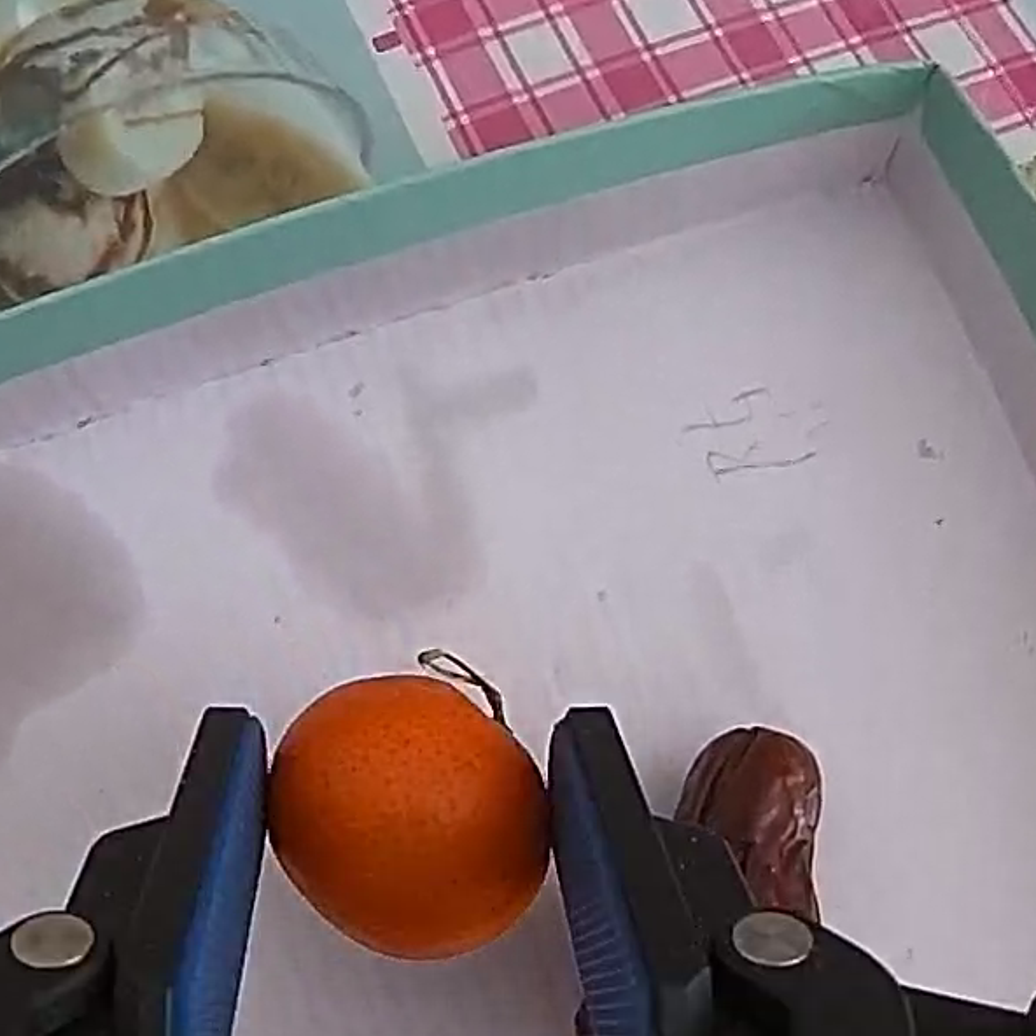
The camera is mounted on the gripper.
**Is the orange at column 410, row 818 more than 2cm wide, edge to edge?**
Yes.

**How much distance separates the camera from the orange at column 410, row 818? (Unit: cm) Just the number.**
11.0

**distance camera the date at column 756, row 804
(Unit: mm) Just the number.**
122

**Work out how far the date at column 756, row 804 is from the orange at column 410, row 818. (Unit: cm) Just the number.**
4.5

